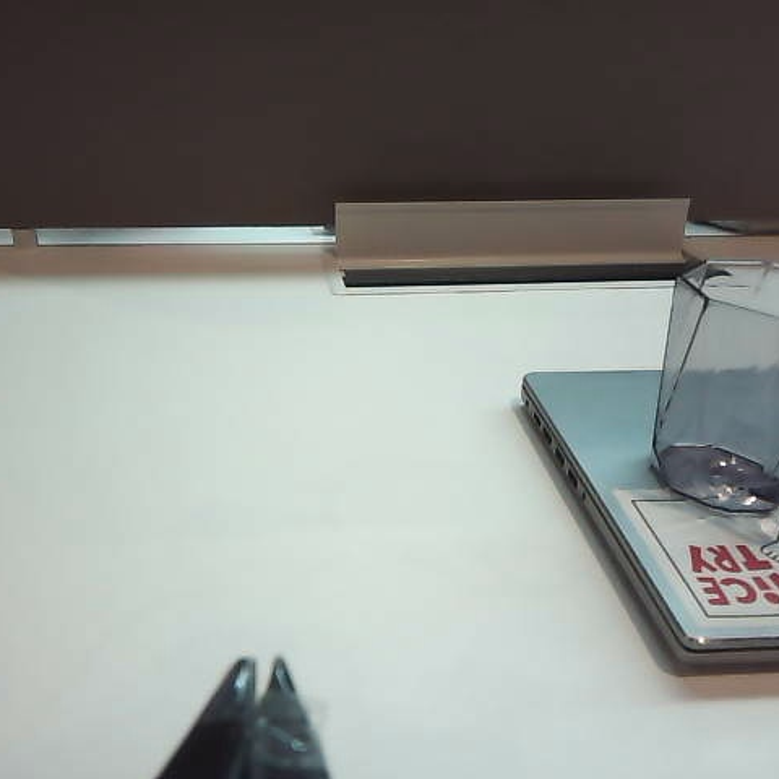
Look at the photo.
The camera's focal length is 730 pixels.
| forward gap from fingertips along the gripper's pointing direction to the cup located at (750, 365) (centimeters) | 24 |
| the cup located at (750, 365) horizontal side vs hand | right |
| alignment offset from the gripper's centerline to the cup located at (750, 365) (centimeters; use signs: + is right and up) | 20, -8 |
